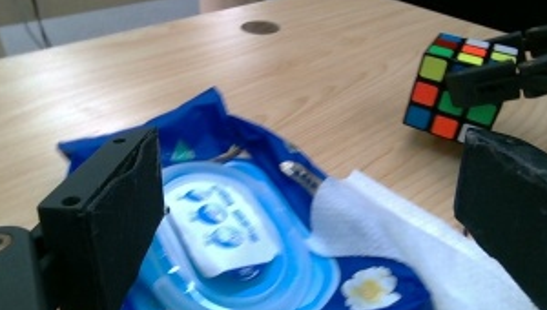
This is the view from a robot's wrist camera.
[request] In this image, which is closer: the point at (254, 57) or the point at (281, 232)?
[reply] point at (281, 232)
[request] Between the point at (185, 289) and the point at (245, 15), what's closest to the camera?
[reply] point at (185, 289)
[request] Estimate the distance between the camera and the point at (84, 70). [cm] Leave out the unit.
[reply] 38.2
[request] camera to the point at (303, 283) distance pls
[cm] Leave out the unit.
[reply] 18.4
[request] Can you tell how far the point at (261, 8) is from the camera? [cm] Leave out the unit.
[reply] 55.5
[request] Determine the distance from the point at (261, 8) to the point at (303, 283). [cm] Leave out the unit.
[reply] 45.8
